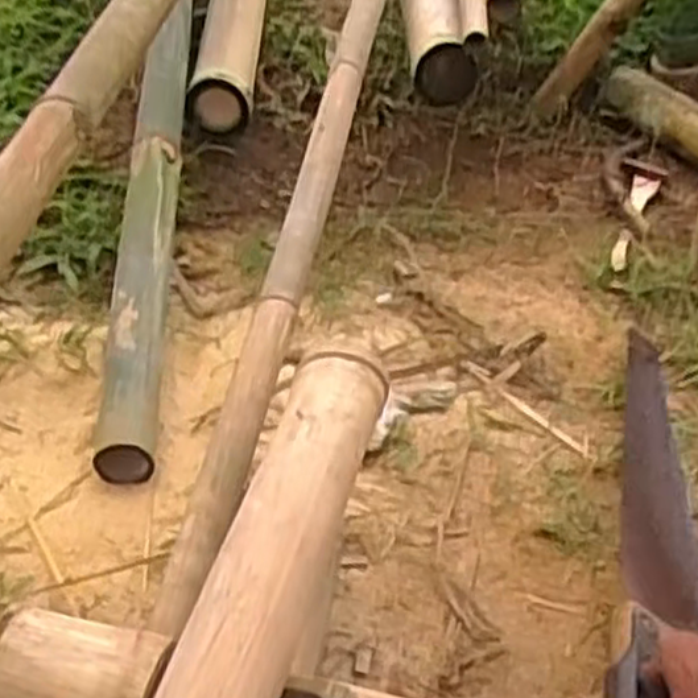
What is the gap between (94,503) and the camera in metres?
0.83

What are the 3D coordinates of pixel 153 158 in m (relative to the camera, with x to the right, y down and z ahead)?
(-0.211, -0.205, 1.095)

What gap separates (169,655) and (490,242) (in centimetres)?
72.6

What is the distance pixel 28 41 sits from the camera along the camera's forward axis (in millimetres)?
1379

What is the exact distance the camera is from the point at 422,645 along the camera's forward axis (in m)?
0.75

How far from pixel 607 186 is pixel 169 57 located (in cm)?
55.4

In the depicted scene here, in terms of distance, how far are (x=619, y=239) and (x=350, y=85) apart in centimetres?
35.1

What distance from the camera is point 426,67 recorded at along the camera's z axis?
119.7 cm

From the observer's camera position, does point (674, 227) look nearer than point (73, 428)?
No

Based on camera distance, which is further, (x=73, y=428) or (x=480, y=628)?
(x=73, y=428)

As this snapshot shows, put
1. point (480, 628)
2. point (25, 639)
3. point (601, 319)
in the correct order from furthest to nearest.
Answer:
point (601, 319) > point (480, 628) > point (25, 639)

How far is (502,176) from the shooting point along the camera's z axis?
1.26 m

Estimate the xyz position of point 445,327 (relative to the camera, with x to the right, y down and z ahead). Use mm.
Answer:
(98, -21, 1030)

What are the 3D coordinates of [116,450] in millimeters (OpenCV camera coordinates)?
(-193, 85, 838)

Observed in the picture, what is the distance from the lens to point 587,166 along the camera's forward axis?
1265mm

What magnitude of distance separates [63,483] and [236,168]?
1.716 ft

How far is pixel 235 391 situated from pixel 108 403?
0.507 feet

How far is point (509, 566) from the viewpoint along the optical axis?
810 millimetres

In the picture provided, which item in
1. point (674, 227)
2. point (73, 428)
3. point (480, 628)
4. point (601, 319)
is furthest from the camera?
point (674, 227)

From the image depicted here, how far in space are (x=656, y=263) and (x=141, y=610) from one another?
2.116 ft

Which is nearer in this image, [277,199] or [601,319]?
[601,319]

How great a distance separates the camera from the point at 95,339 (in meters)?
0.95

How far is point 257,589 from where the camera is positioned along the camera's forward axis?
54.8 centimetres
